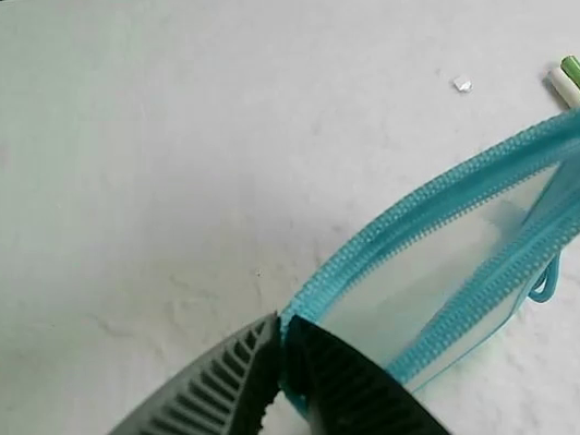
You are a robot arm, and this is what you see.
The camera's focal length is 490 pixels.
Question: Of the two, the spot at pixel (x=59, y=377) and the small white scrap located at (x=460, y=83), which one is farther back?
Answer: small white scrap located at (x=460, y=83)

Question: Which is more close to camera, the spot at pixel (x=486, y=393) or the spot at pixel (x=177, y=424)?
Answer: spot at pixel (x=177, y=424)

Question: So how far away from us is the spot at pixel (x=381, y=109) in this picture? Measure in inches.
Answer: 14.0

